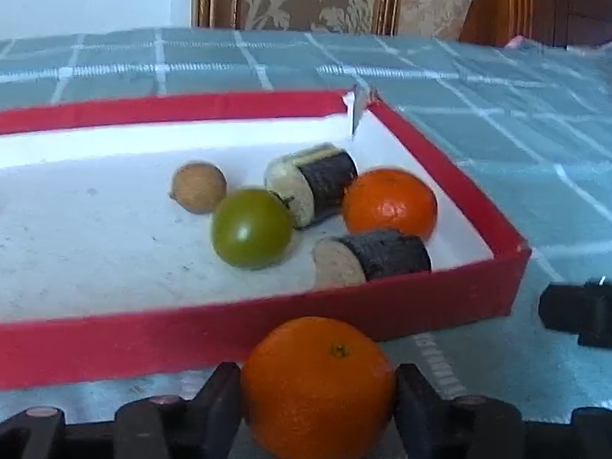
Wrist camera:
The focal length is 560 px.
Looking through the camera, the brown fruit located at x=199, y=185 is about 26.1 centimetres away.
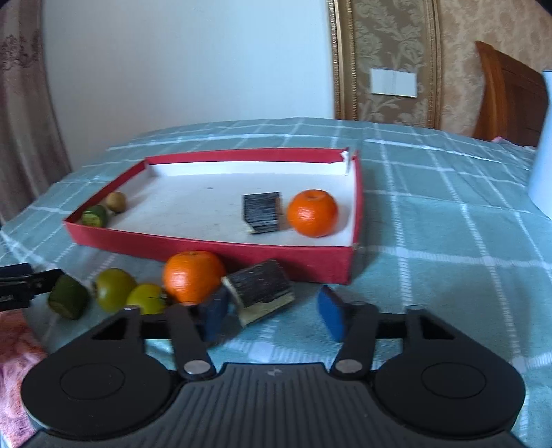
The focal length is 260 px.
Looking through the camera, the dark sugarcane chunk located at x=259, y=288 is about 14.7 centimetres away.
